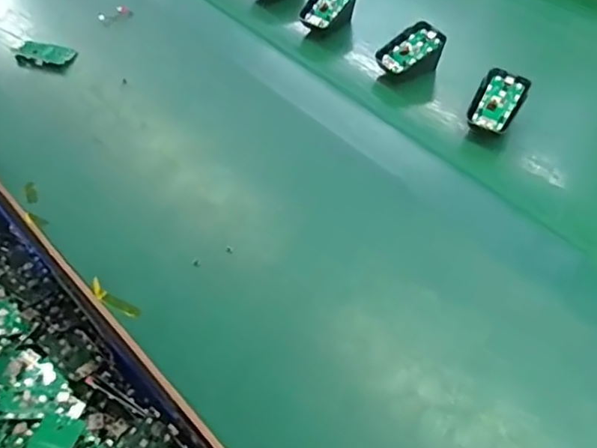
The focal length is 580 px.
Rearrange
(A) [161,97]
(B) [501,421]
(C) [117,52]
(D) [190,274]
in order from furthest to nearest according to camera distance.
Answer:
(C) [117,52] → (A) [161,97] → (D) [190,274] → (B) [501,421]

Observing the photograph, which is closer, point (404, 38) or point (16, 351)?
point (16, 351)

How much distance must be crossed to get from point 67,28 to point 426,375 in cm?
52.7

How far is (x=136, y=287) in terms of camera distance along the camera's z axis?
0.44 m

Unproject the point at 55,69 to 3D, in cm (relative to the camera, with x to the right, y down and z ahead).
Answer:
(-24.7, -15.8, 61.2)

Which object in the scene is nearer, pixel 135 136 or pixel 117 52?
pixel 135 136

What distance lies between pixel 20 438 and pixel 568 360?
414 mm

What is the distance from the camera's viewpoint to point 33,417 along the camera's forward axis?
47.8 cm

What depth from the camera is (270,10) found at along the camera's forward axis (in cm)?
70.7

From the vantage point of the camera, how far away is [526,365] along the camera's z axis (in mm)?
395

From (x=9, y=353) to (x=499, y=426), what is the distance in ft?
1.30

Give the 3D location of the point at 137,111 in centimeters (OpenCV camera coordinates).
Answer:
(-15.1, -10.6, 56.0)

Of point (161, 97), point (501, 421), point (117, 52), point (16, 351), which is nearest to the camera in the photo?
point (501, 421)

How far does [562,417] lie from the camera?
1.208 feet

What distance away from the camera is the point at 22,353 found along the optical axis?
0.51m

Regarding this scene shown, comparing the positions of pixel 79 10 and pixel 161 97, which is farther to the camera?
pixel 79 10

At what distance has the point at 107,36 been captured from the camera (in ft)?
2.13

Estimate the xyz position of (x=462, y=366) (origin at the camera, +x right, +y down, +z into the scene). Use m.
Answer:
(0.114, 0.099, 0.397)

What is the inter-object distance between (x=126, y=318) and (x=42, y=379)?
4.99 inches

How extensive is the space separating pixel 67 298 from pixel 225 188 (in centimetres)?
19.5

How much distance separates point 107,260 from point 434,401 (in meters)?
0.26

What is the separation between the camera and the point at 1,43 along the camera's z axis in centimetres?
62.0

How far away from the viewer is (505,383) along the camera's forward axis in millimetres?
386
